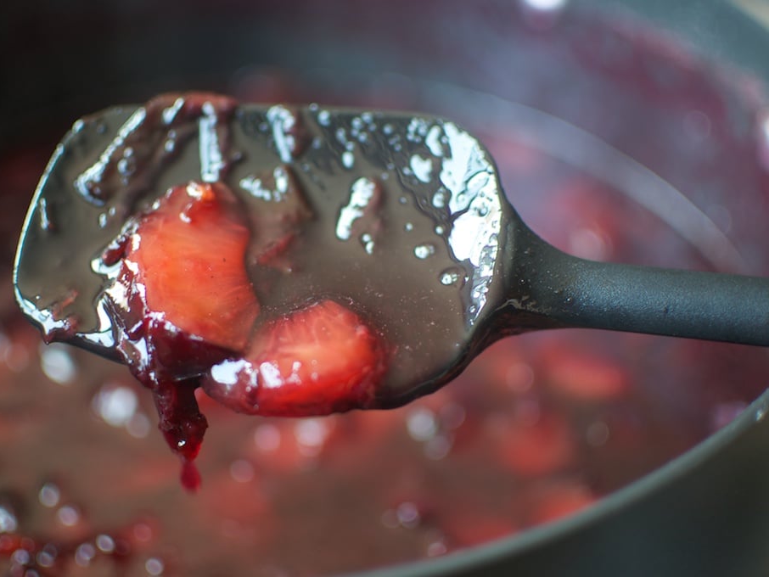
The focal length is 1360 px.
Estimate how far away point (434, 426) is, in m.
0.325
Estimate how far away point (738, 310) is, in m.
0.230
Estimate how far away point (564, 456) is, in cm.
31.7
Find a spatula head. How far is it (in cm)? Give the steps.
Location: (345, 249)
Edge pixels: (36, 193), (498, 239)
Size in the image = sqrt((498 - 36)^2 + (239 - 193)^2) = 464 px
Actual size: about 8.6 cm
Distance from the camera = focal length * actual size / size in the image = 1360 * 8.6 / 464 = 25.2 cm
